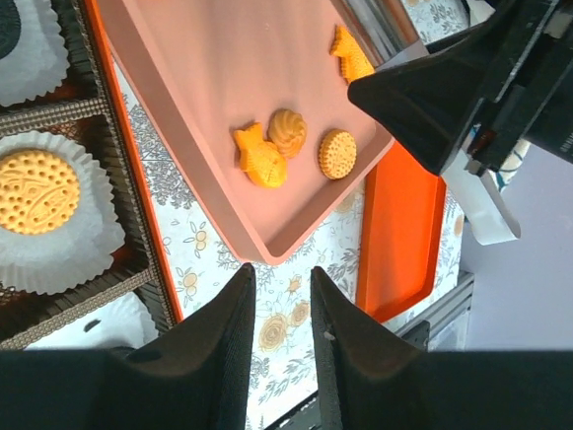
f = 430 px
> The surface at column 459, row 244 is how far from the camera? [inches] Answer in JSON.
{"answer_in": 30.3}
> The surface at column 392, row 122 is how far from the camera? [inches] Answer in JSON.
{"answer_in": 9.8}
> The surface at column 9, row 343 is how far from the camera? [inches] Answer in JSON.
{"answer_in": 8.3}
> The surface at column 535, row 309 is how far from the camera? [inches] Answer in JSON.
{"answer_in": 31.3}
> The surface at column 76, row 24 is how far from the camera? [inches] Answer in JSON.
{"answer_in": 8.4}
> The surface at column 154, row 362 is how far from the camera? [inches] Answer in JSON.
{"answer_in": 2.7}
